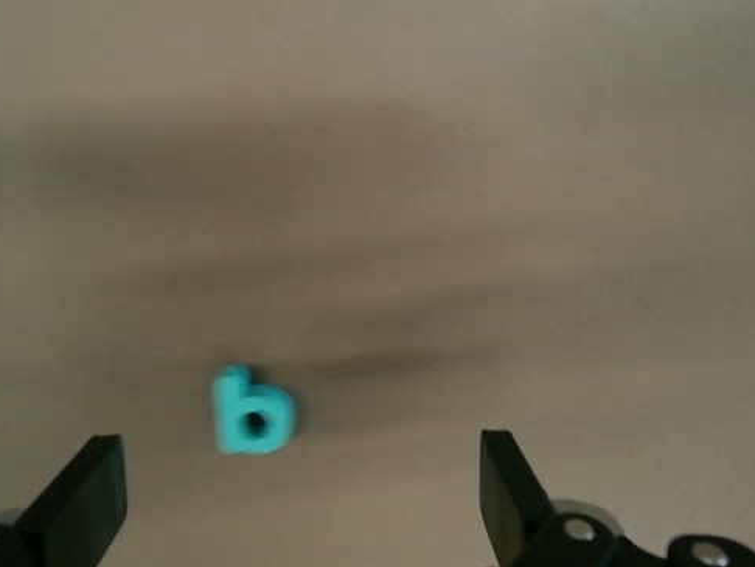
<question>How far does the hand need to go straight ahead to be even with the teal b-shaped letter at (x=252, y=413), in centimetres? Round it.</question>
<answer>About 5 centimetres.</answer>
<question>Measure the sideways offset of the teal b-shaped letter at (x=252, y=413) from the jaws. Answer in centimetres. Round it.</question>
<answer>About 2 centimetres left.</answer>
